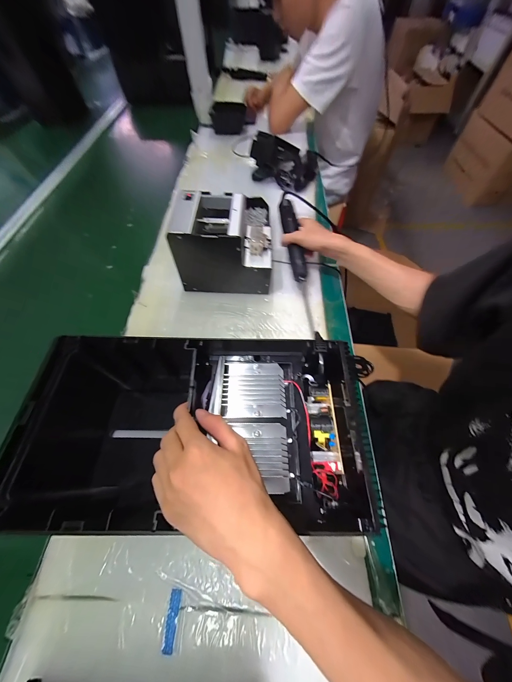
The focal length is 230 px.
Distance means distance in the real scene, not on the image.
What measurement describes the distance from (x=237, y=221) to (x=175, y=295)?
0.634ft

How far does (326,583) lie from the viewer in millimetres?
167

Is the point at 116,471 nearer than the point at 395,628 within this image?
No

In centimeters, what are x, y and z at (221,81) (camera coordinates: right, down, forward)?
(-17.0, -129.4, 117.1)

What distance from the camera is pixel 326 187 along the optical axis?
3.587 ft

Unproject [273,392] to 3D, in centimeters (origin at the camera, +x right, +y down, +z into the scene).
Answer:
(2.2, 6.4, 29.1)

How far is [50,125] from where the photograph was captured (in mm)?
1042

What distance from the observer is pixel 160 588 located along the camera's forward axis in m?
0.272

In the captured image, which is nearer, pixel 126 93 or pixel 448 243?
pixel 126 93

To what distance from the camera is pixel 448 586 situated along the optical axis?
306 millimetres

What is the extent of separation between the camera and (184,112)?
1.023m

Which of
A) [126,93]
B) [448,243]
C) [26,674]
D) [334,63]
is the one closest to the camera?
[26,674]

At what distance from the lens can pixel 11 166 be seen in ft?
3.532

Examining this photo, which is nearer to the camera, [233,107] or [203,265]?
[203,265]

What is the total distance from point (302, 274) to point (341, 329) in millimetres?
136

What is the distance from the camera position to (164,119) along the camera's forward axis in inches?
40.93

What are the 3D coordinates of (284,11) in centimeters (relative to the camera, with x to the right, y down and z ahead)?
(8.8, -101.4, 72.2)

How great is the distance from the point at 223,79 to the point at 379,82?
815 millimetres

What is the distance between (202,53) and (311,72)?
388 millimetres

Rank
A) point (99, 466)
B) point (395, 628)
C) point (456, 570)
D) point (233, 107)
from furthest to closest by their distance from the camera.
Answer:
point (233, 107) → point (99, 466) → point (456, 570) → point (395, 628)

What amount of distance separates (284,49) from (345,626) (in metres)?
2.355

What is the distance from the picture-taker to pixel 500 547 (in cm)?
21.8

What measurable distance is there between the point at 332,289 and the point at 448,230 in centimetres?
180.6
